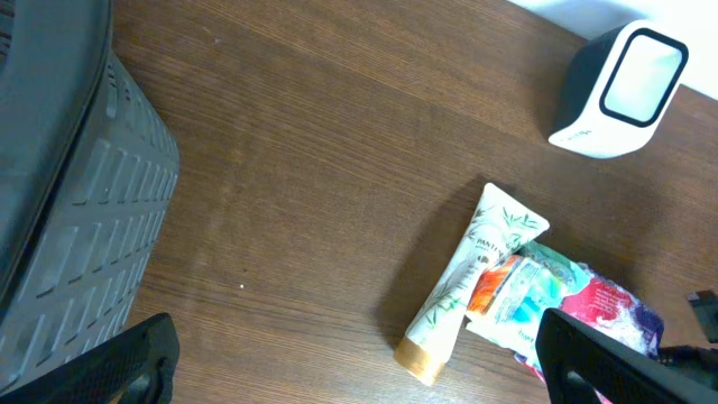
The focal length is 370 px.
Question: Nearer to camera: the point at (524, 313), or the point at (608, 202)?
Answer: point at (524, 313)

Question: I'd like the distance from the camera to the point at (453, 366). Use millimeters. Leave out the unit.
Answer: 405

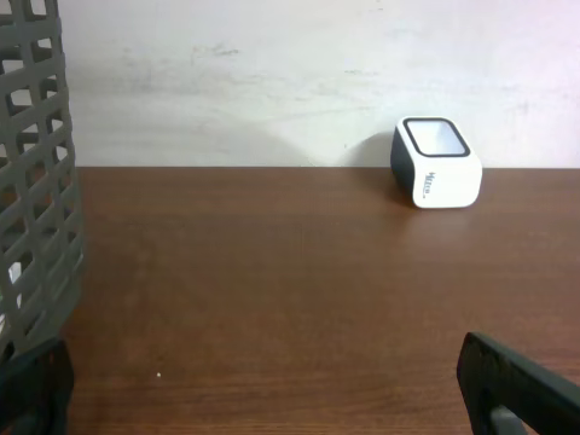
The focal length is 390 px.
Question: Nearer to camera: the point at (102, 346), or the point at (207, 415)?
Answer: point at (207, 415)

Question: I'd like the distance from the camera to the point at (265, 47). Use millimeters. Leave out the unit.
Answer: 548

